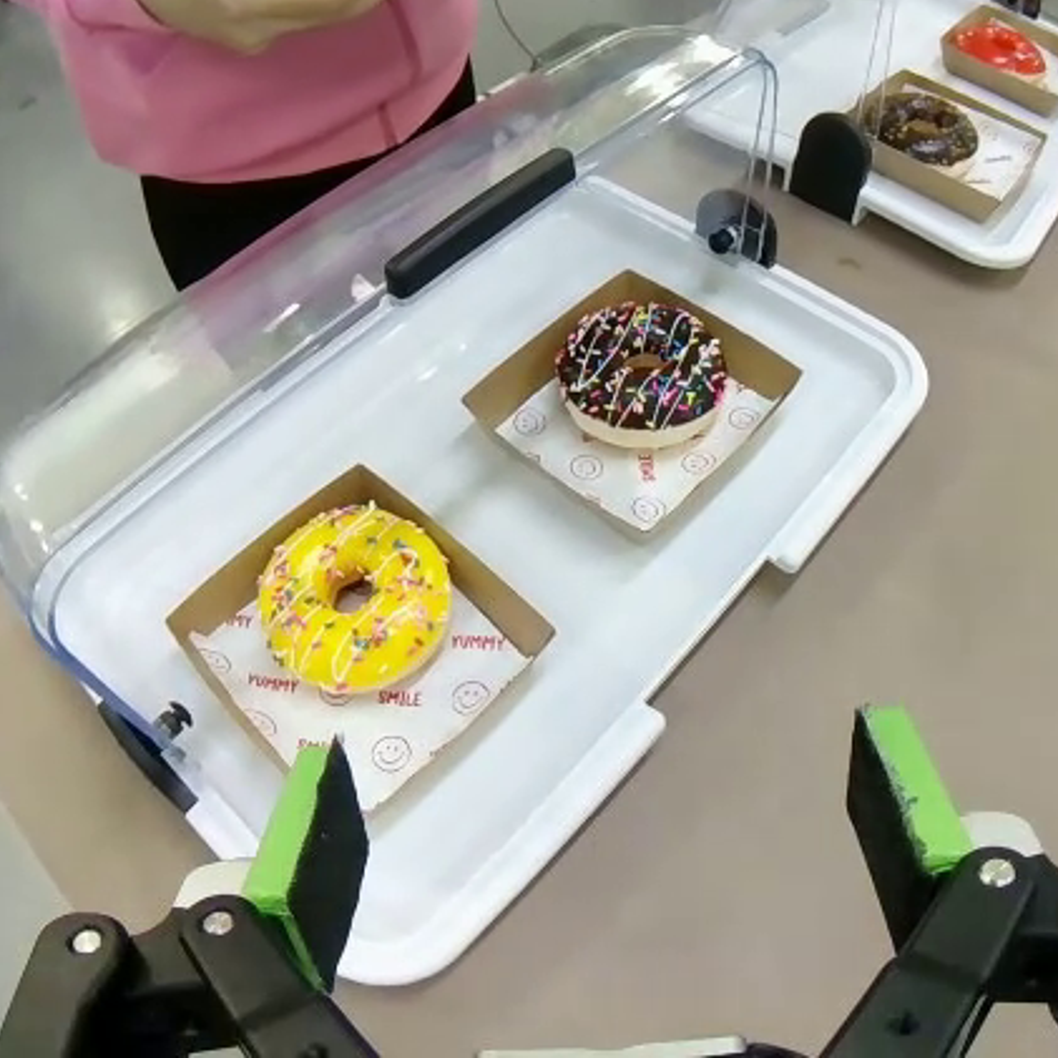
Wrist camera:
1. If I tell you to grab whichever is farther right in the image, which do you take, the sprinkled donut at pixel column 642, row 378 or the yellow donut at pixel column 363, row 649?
The sprinkled donut
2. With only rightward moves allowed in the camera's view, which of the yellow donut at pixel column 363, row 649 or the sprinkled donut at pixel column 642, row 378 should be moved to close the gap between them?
The yellow donut
